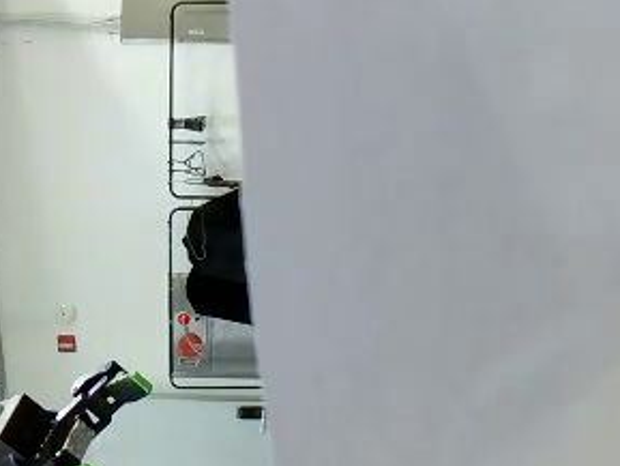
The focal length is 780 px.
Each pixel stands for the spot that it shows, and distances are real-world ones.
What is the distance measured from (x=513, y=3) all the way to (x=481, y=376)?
76 mm

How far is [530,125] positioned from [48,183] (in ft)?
14.31

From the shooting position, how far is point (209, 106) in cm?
413.5

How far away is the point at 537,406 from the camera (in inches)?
6.78

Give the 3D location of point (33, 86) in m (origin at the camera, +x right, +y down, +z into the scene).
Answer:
(-1.531, -0.841, 4.096)

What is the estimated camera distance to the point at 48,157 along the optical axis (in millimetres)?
4188

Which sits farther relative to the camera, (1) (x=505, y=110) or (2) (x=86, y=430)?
(2) (x=86, y=430)

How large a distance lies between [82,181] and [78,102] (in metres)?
0.45

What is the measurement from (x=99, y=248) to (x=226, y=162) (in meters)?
0.88

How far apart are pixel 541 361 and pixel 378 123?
7.2 cm

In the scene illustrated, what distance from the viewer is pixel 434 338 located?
148 mm

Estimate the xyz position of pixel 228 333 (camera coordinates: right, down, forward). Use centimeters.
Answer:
(-47.8, 58.7, 449.4)

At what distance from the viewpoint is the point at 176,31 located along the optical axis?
404.4 cm

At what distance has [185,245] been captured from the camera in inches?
169.97

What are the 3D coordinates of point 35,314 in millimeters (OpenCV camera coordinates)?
(-1642, 463, 4413)

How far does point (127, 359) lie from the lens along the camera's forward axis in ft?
14.71

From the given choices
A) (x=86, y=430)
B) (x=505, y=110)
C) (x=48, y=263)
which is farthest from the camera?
(x=48, y=263)

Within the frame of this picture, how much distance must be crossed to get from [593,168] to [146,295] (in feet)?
14.32

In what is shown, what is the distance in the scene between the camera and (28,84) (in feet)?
13.42

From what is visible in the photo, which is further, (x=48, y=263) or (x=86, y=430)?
(x=48, y=263)

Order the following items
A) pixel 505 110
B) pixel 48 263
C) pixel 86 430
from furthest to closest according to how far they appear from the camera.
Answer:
pixel 48 263, pixel 86 430, pixel 505 110

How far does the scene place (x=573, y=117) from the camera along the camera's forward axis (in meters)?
0.15

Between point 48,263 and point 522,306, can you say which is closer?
point 522,306
